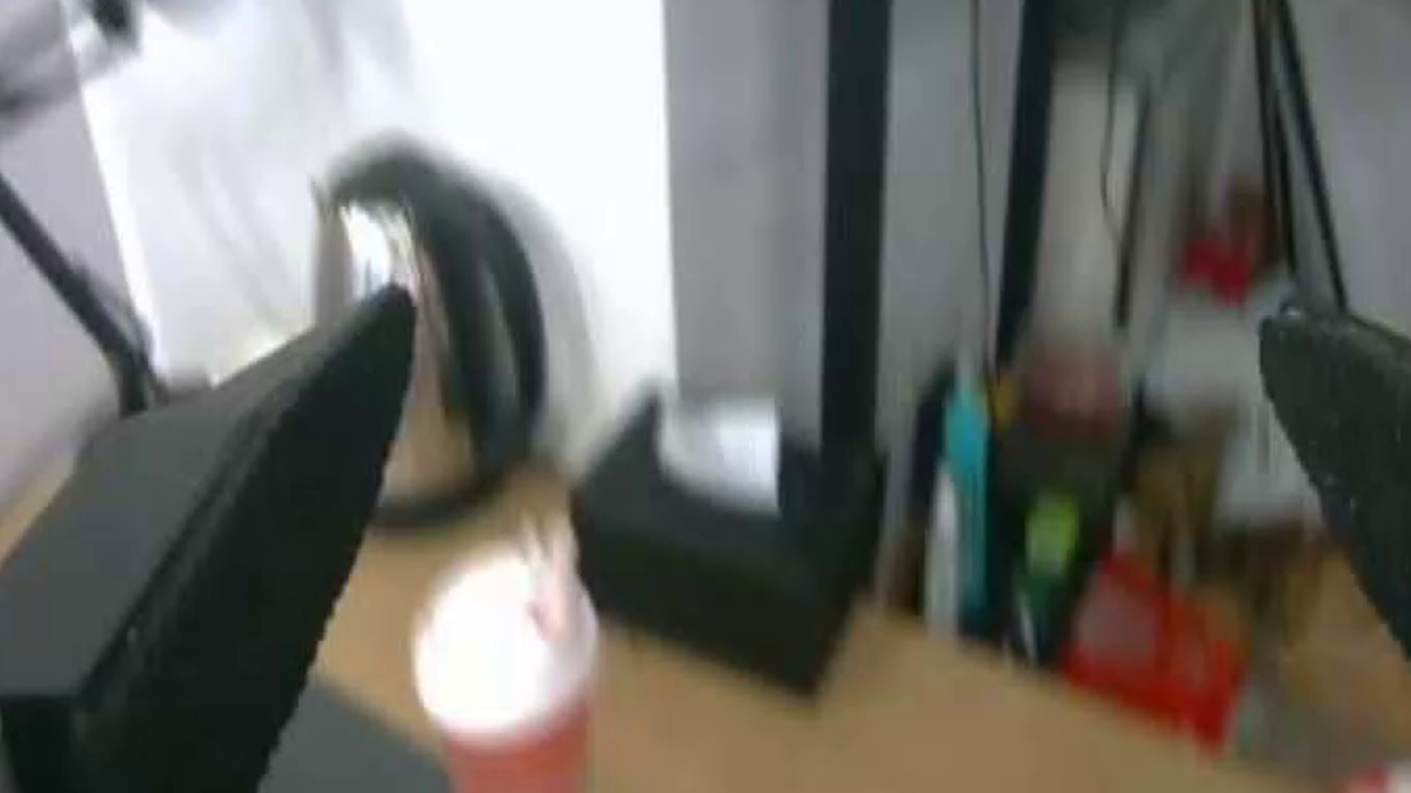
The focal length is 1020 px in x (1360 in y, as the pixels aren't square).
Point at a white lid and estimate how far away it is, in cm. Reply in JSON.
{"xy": [501, 654], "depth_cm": 48.6}
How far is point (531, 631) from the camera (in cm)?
49.2
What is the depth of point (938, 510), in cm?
103.5
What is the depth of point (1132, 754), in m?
0.71
